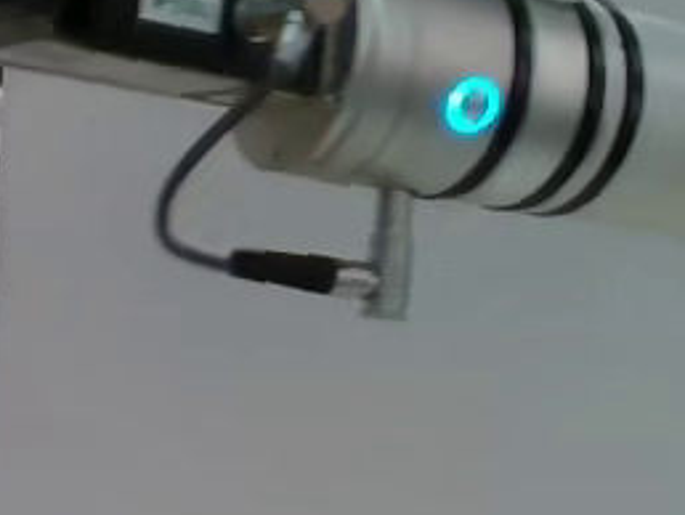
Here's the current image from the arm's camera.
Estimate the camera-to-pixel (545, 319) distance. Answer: 0.738 metres
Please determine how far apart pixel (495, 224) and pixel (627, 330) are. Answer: 0.077 metres
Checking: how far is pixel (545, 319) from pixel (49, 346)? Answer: 0.248 metres
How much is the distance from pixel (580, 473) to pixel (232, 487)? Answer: 0.167 metres
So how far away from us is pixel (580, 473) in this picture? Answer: 0.737 metres
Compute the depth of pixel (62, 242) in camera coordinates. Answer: 0.798 metres
